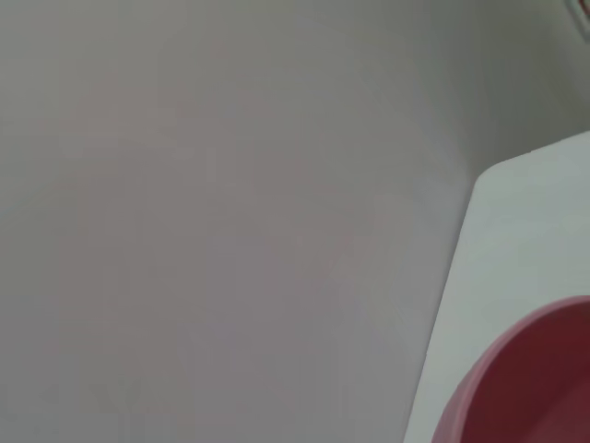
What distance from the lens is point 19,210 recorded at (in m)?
0.29

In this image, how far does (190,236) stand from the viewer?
1.176 feet

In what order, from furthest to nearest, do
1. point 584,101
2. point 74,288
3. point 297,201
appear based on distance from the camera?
1. point 584,101
2. point 297,201
3. point 74,288

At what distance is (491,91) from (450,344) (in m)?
0.39

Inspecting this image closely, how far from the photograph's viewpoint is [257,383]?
369mm

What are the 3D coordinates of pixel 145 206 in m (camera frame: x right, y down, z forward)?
(-0.087, -0.011, 0.341)

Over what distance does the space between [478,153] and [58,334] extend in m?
0.52

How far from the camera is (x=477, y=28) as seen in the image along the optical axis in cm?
73.9

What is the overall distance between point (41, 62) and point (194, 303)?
164 mm

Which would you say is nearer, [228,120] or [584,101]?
[228,120]

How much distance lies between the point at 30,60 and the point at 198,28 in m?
0.13

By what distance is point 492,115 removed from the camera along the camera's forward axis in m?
0.71

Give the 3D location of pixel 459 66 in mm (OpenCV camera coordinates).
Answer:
(204, -188, 677)

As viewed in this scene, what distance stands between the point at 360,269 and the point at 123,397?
228 millimetres

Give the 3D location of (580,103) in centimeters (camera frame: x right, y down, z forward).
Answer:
(48.9, -20.2, 95.2)

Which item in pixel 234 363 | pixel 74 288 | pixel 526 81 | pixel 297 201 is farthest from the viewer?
pixel 526 81

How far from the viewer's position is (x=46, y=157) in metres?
0.31

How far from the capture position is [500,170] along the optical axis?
0.62 meters

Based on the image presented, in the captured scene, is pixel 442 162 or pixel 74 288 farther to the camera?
pixel 442 162

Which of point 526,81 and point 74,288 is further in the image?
point 526,81

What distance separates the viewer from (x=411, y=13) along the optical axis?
0.62 meters

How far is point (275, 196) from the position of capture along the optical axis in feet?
1.37

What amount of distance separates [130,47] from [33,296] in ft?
0.55
